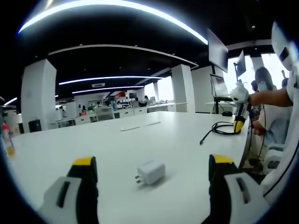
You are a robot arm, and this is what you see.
<question>Estimate the distance that separates the white table near x=116, y=144 and the spot at x=225, y=60.
Options: 214 centimetres | 328 centimetres | 139 centimetres | 91 centimetres</question>
<answer>139 centimetres</answer>
<question>Between the spot at x=203, y=70 and the spot at x=144, y=65, how far is it?
Options: 325 centimetres | 200 centimetres</question>
<answer>325 centimetres</answer>
<question>Find the distance between the spot at x=186, y=115 and the spot at x=182, y=35.
Options: 91 centimetres | 159 centimetres | 484 centimetres | 277 centimetres</question>
<answer>277 centimetres</answer>
<question>Find the real distance, not the image one, between the spot at x=180, y=88 and the spot at x=162, y=94.
Options: 186 centimetres | 332 centimetres</question>
<answer>186 centimetres</answer>
<question>How much farther away does the spot at x=180, y=88 sit than the white table near x=116, y=144?
Options: 419 centimetres | 673 centimetres | 261 centimetres</question>
<answer>419 centimetres</answer>
